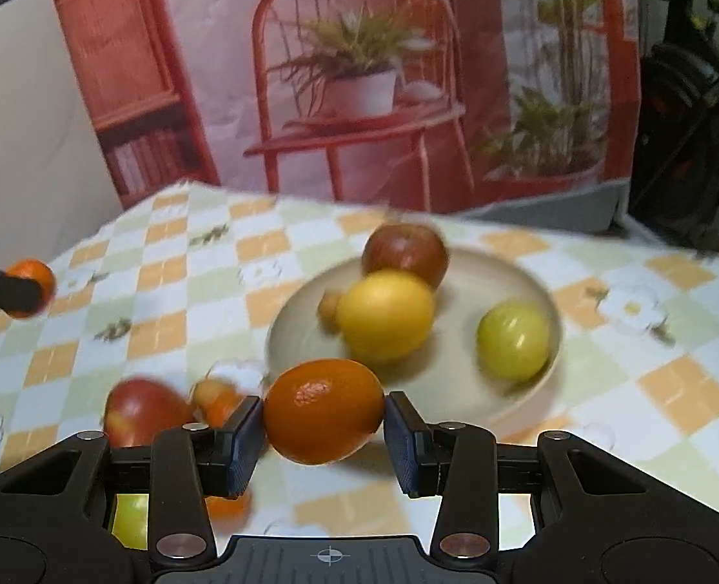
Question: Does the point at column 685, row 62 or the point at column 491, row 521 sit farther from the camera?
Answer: the point at column 685, row 62

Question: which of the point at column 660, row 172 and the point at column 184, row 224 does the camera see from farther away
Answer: the point at column 660, row 172

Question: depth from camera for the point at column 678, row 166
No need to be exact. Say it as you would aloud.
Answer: one thousand thirty-three millimetres

